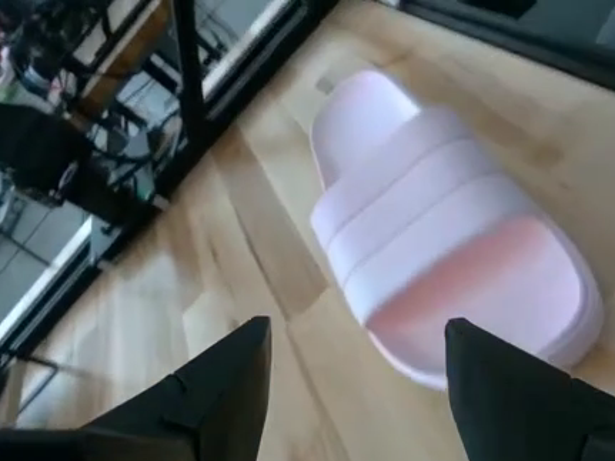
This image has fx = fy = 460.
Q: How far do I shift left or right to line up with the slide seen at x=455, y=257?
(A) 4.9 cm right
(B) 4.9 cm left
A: A
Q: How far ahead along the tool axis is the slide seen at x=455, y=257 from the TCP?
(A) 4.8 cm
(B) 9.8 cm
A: B
